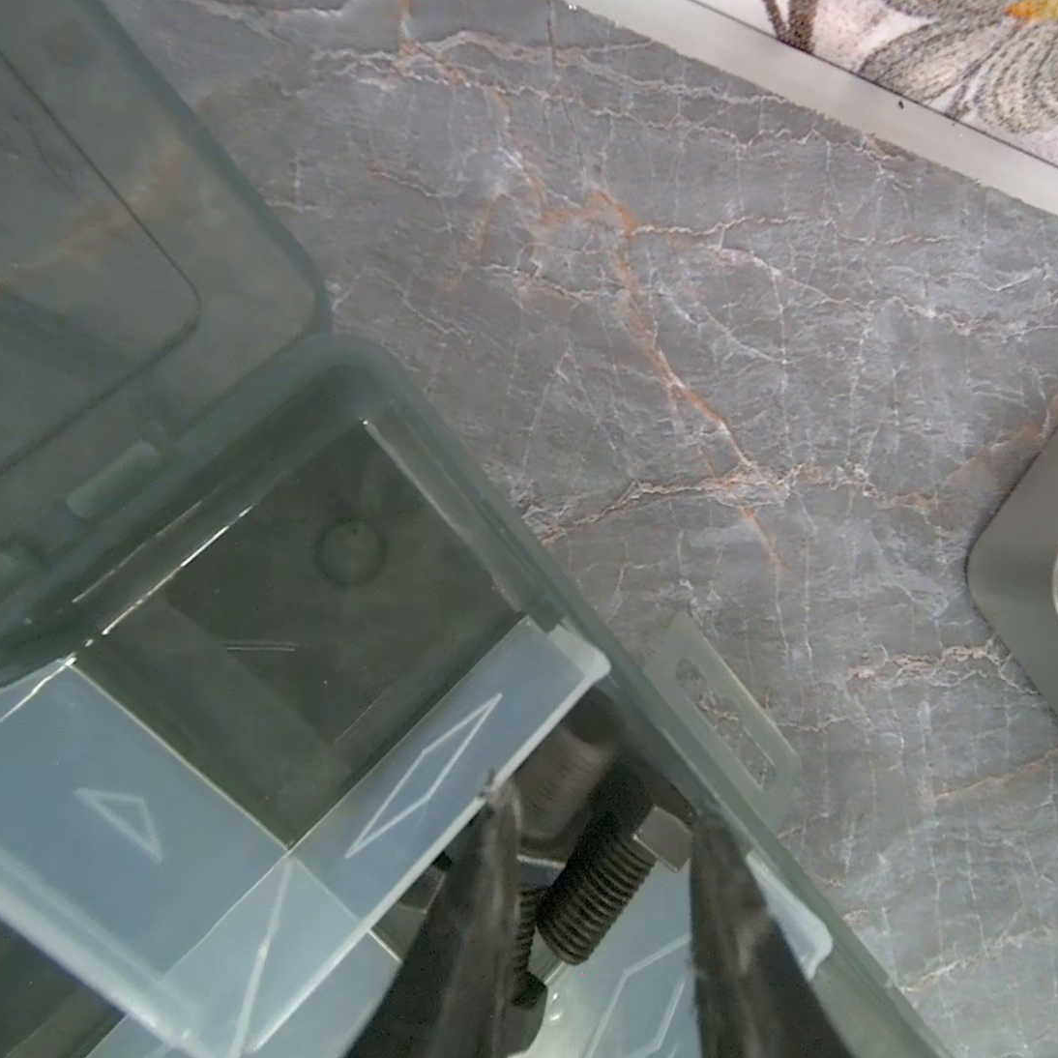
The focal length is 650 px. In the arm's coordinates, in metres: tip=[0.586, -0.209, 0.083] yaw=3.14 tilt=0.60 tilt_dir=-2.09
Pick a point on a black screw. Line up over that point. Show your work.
Black screw: pixel (595, 888)
Spot straight below the gripper: (508, 709)
Error right in the image ≈ 0.016 m
Error up in the image ≈ -0.032 m
Image right, in the arm's axes = (cos(yaw), sin(yaw)) = (cos(3.14), sin(3.14)) = (-1.000, 0.002)
Image up, in the arm's axes = (-sin(yaw), cos(yaw)) = (-0.002, -1.000)
Move = error right * image right + error up * image up = 0.016 * (-1.000, 0.002) + (-0.032) * (-0.002, -1.000) = (-0.016, 0.032) m
Target = tip + move = (0.586, -0.209) + (-0.016, 0.032) = (0.570, -0.177) m
Distance to move = sqrt((-0.016)^2 + 0.032^2) = 0.036 m
Lined up to begin with (within 0.02 m)? 0.036 >= 0.02, so no
